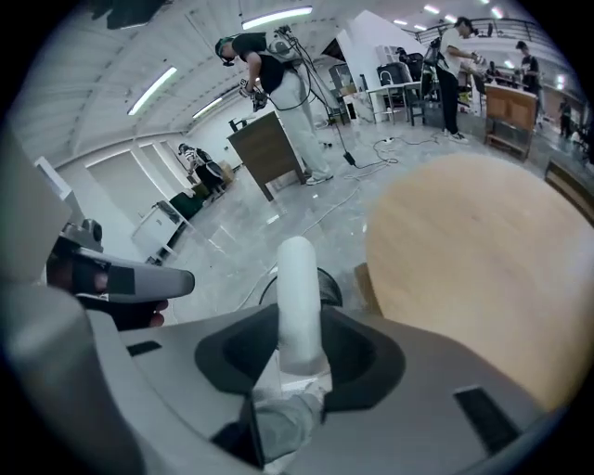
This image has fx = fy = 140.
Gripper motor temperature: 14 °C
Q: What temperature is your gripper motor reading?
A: 14 °C
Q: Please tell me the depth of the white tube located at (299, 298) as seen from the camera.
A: 10.1cm.
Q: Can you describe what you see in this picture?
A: A fisheye view shows a white cylindrical object by the gripper and a round wooden surface at the right, with several people standing at tables and stands in a large room with a shiny floor.
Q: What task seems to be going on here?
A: Handling a white cylindrical object
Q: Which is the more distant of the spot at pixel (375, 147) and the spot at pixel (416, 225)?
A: The spot at pixel (375, 147).
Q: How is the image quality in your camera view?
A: The view is strongly curved by a fisheye lens, with dark corners and a slightly soft look.
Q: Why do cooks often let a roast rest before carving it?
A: Resting helps the meat hold on to more of its juices when it is cut.
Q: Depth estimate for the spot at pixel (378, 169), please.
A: 105.3cm.
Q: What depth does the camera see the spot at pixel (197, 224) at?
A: 217.3cm.
